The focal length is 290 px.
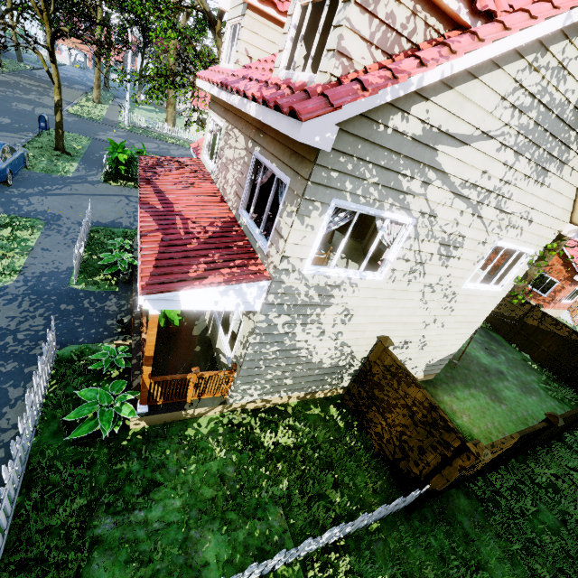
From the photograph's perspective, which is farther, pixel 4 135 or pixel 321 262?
pixel 4 135

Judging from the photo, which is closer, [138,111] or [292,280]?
[292,280]

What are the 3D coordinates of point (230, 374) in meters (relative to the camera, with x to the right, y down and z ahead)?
(-1.30, 1.91, 6.46)

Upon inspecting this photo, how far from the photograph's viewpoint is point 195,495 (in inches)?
212

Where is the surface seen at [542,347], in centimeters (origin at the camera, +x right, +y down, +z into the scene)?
(1300, 299, 1484)

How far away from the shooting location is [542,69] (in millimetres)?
4539

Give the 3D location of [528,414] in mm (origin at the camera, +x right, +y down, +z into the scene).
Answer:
(9140, 4802, 11016)

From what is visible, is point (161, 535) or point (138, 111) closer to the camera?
point (161, 535)

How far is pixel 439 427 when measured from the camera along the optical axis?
19.6 feet

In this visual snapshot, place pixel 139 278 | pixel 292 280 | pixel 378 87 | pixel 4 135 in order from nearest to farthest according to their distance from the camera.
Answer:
pixel 378 87, pixel 139 278, pixel 292 280, pixel 4 135

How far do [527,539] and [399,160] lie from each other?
8.99 m

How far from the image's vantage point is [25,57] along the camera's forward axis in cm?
4681

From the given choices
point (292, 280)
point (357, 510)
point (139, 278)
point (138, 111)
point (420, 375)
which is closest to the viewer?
point (139, 278)

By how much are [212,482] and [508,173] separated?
27.5ft

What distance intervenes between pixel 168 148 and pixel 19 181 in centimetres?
1742

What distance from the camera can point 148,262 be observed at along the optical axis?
4922 millimetres

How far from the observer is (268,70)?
5949 millimetres

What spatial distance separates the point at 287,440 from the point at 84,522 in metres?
3.87

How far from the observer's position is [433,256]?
6.39m

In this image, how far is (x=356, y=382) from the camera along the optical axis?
8.01 metres

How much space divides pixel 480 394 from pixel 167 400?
11.2m

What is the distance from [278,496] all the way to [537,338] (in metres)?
16.1

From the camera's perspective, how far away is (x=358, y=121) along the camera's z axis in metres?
3.93
